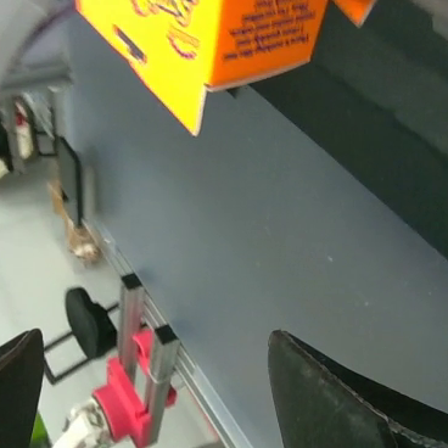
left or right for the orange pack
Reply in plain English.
Hmm, right.
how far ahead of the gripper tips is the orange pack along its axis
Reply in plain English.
Still 70 mm.
